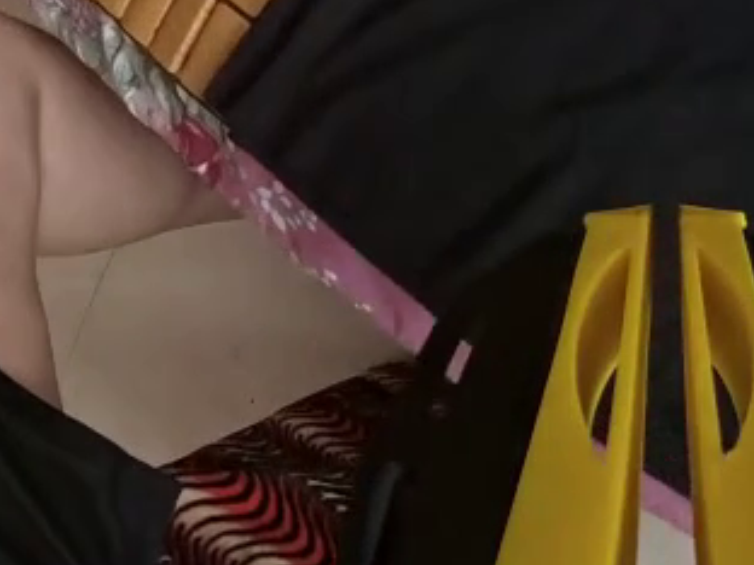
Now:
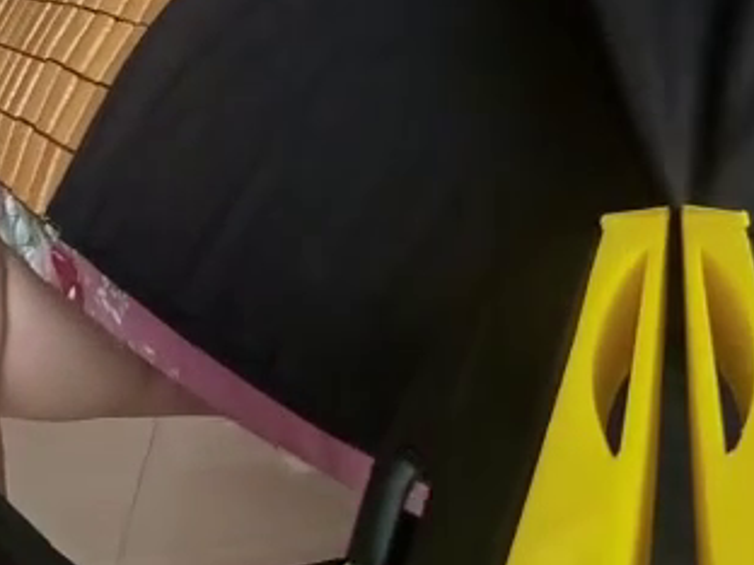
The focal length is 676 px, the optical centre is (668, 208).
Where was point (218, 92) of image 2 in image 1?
[503, 22]
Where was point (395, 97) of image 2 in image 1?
out of view
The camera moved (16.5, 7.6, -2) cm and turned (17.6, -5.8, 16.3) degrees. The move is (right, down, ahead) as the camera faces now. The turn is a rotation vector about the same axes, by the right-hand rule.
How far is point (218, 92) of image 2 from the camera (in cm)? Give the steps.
Same point in image 1: (503, 22)
Lens distortion: too large to triangulate
Depth ≈ 27.0 cm
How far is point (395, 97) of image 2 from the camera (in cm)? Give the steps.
Same point in image 1: out of view, so can't triangulate
Depth ≈ 25.4 cm
